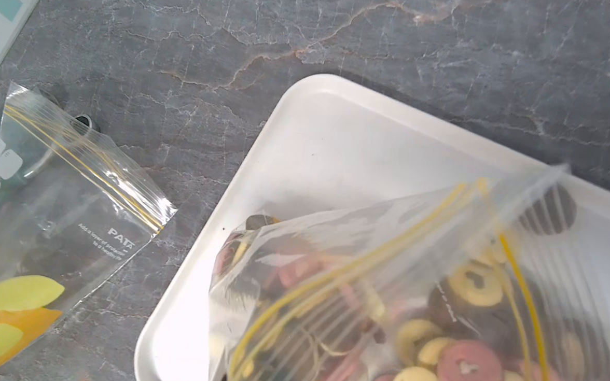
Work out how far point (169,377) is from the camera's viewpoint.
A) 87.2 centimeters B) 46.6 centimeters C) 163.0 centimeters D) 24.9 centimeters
D)
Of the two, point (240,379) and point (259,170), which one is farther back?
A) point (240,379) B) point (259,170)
B)
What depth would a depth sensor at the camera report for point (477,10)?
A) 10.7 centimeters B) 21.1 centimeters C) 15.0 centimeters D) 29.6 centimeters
D)
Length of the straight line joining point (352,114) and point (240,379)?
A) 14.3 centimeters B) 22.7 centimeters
B)
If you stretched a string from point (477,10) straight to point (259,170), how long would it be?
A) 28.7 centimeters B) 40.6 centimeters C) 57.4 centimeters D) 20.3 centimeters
D)
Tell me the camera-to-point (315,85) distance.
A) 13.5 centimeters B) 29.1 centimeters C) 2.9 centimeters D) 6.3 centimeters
B)
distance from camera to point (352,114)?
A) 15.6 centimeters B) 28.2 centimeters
B)
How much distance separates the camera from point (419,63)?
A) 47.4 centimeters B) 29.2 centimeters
B)
